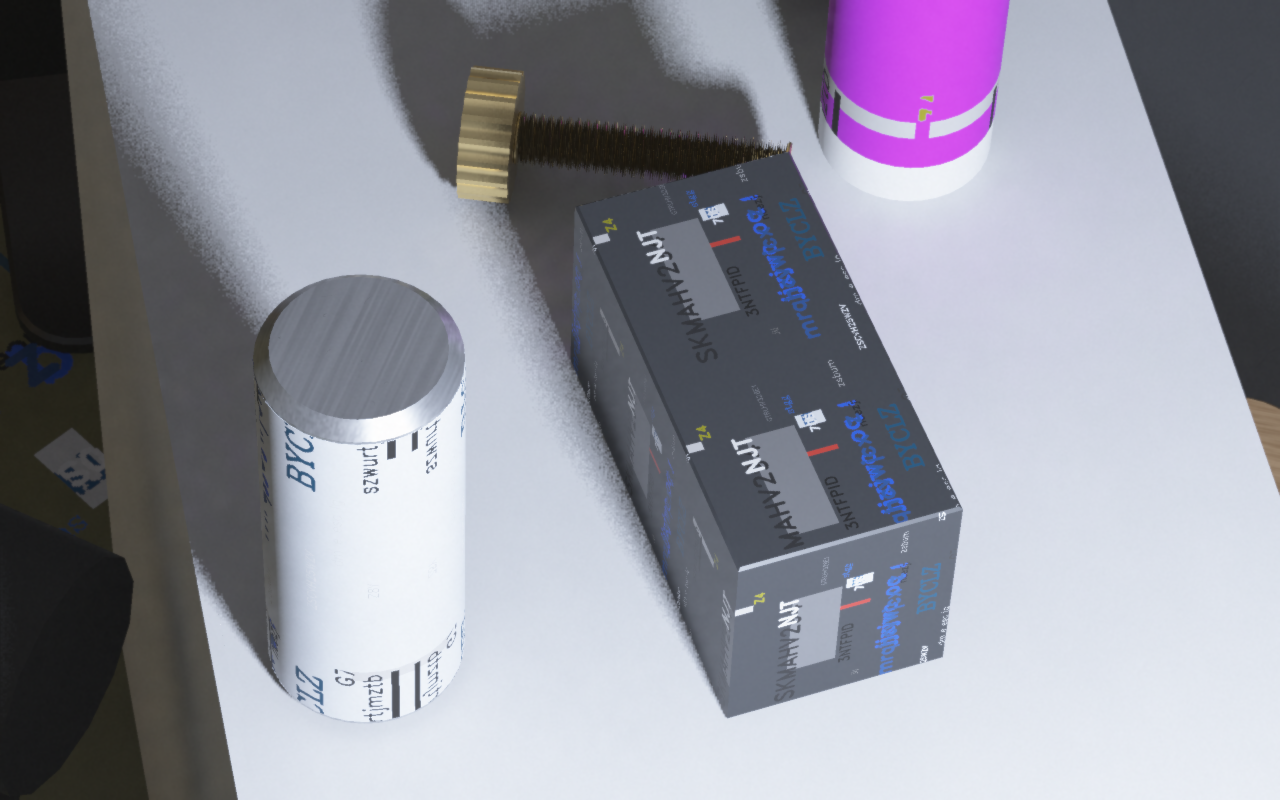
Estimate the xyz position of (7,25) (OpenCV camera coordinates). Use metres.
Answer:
(-0.253, -0.150, 2.016)

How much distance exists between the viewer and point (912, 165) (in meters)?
1.451

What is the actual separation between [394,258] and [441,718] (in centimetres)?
15.8

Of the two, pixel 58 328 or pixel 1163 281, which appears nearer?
pixel 1163 281

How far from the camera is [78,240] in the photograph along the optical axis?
6.845ft

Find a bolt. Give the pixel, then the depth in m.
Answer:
(533, 140), 1.443 m

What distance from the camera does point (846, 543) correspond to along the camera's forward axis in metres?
1.306

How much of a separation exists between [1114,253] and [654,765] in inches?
8.75

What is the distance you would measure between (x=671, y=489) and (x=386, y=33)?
0.218 m

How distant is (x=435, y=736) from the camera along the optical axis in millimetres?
1348

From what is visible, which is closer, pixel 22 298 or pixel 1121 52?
pixel 1121 52

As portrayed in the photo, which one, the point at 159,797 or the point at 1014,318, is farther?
the point at 159,797

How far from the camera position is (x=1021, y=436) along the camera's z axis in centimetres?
141.4

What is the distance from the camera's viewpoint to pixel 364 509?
1.267 m

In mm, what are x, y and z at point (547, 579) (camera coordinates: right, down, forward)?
(-25, 49, 1380)

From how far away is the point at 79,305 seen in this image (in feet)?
6.778

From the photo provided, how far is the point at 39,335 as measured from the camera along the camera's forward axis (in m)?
2.058

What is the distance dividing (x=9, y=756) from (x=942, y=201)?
0.324m

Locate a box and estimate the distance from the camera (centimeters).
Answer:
(762, 434), 132.5 centimeters
